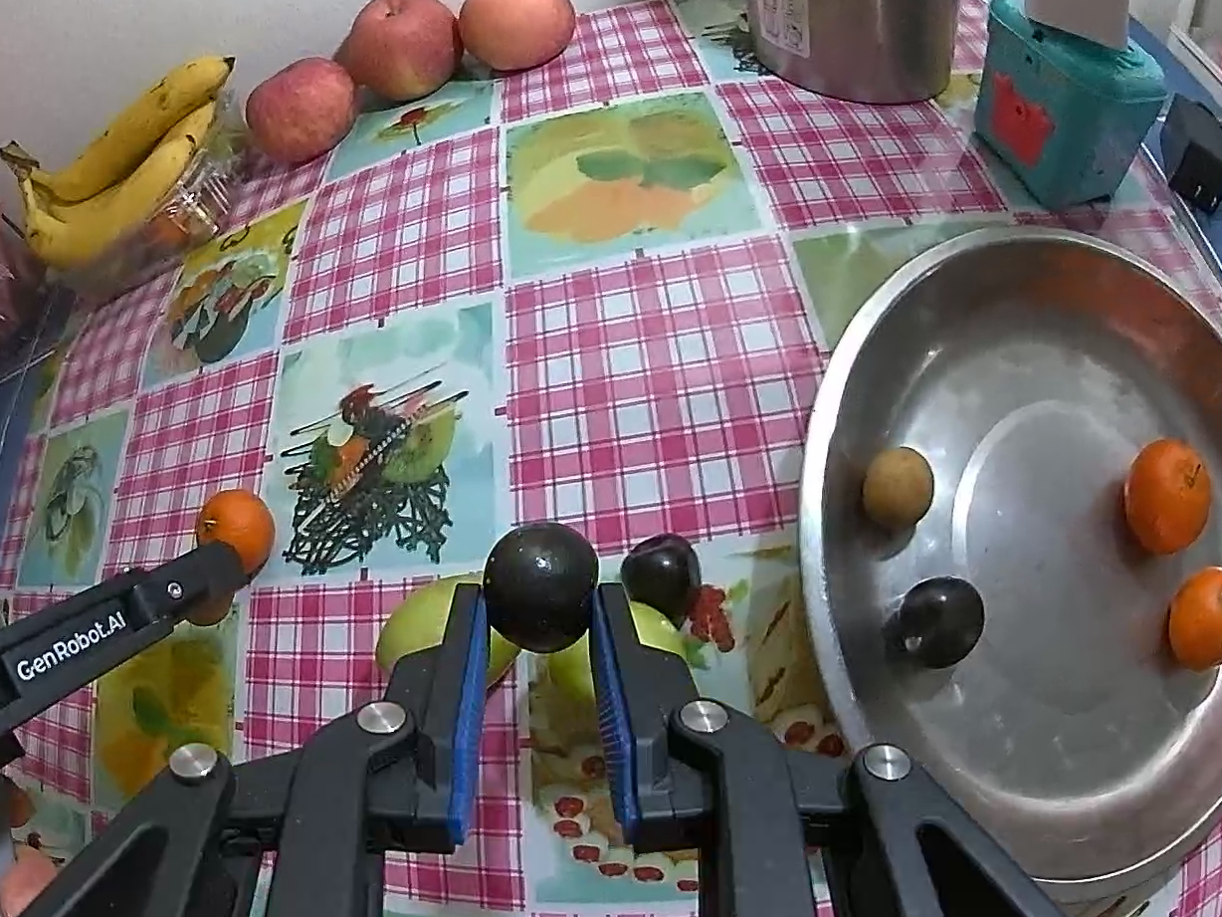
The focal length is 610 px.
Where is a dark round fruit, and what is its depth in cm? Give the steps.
Position in the image: (542, 572)
Opposite edges: (527, 649), (550, 522)
Span in pixels = √((550 - 527)² + (649 - 522)²) = 129 px
Actual span ≈ 2.6 cm
Distance = focal length × actual span / span in pixels = 610 × 2.6 / 129 = 12.3 cm
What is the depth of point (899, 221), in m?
0.215
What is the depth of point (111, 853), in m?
0.047
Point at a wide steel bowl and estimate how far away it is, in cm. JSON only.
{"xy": [1023, 356], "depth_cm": 17.6}
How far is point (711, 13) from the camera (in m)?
0.316
